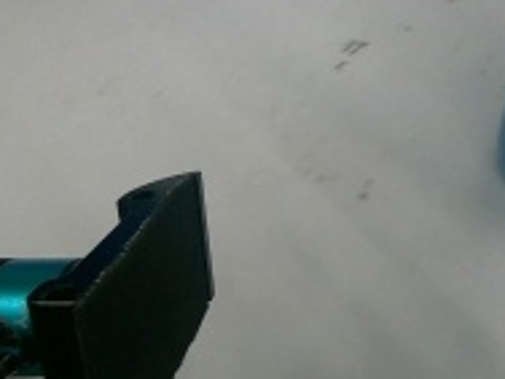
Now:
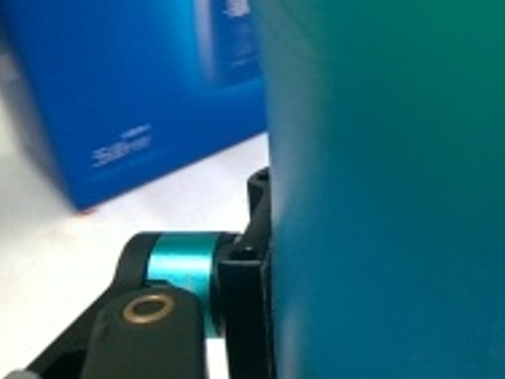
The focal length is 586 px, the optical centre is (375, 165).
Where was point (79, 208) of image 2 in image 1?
out of view
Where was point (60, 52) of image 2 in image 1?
out of view
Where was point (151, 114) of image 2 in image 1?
out of view
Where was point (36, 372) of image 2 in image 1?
on the gripper
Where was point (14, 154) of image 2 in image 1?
out of view
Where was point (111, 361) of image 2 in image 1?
on the gripper
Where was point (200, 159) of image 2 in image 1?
out of view
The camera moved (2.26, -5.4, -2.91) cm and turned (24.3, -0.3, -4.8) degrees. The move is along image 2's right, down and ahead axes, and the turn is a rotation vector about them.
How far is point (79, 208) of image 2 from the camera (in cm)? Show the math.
In image 1: out of view, so can't triangulate
Estimated depth: about 34.2 cm
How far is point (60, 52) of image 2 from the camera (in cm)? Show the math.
In image 1: out of view, so can't triangulate
Estimated depth: about 29.6 cm
